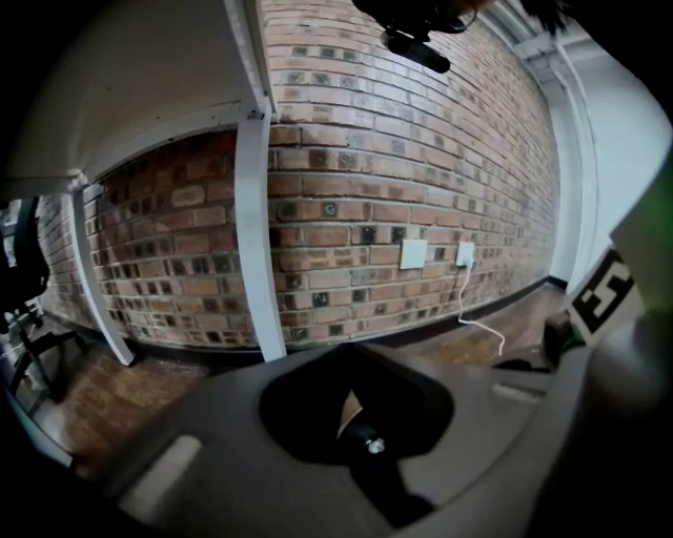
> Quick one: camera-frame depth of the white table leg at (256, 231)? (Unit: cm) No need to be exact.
26 centimeters
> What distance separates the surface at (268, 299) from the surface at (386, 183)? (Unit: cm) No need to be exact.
39 centimeters
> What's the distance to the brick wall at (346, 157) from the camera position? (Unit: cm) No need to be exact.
33 centimeters
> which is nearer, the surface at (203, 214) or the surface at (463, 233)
the surface at (203, 214)
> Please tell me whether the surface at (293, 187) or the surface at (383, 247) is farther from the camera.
the surface at (383, 247)
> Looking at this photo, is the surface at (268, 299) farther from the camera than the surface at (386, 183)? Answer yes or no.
no
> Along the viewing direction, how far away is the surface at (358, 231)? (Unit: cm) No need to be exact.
39 centimeters
